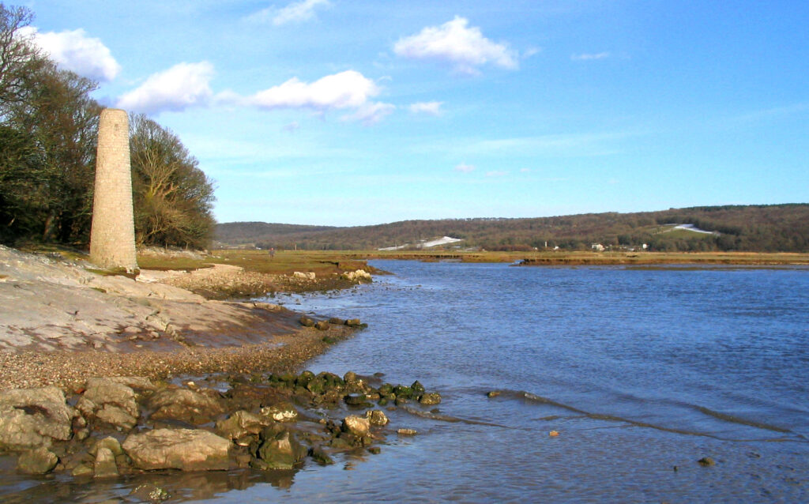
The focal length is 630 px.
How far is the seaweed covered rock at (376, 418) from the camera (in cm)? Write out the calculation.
Edges: (366, 418), (388, 418)
True size ≈ 35.9 cm
Size in the image = 388 - 366 = 22 px
Distance = focal length × true size / size in the image = 630 × 35.9 / 22 = 1028.0 cm
